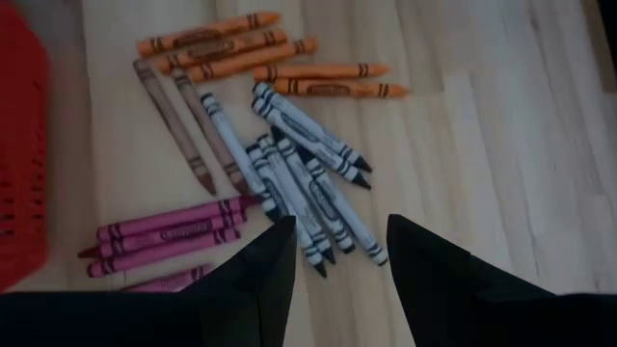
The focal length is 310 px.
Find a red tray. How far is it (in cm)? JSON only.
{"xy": [19, 145], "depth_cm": 14.4}
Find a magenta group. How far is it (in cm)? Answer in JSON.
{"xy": [164, 236], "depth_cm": 17.4}
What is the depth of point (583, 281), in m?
0.225
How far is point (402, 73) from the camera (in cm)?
22.0
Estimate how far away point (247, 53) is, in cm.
19.7
